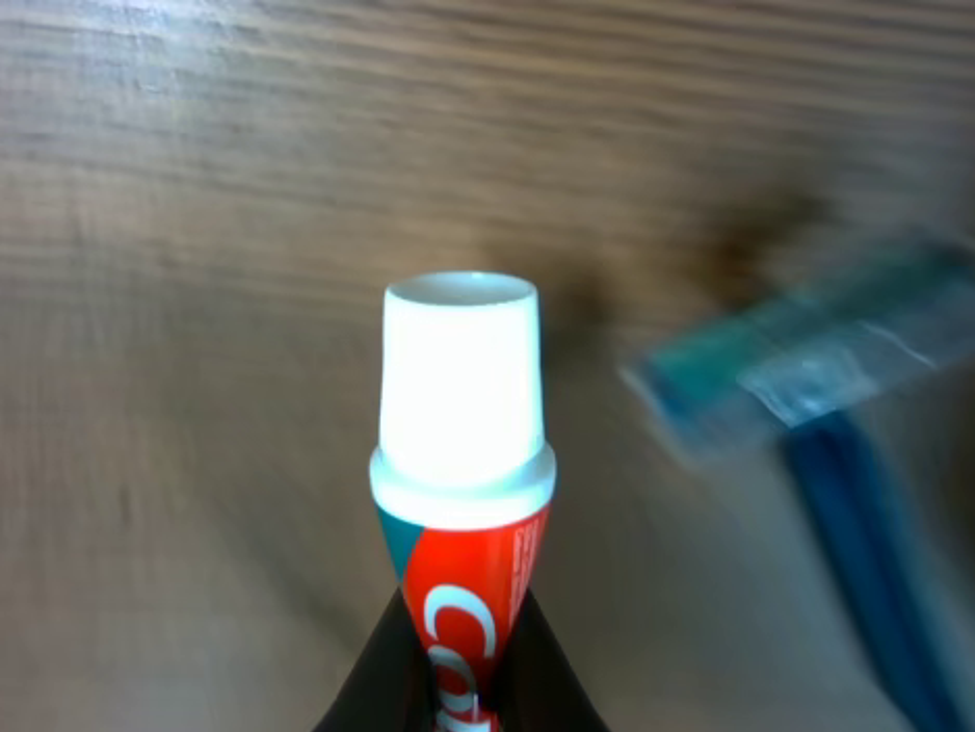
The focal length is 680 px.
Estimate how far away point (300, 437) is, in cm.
11.3
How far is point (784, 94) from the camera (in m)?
0.088
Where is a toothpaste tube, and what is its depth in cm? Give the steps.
Location: (462, 468)
Edges: (379, 510), (547, 510)
Size in pixels = 547 - 379 = 168 px
True size ≈ 1.7 cm
Depth = focal length × true size / size in pixels = 680 × 1.7 / 168 = 6.9 cm
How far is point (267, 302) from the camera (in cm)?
10.2
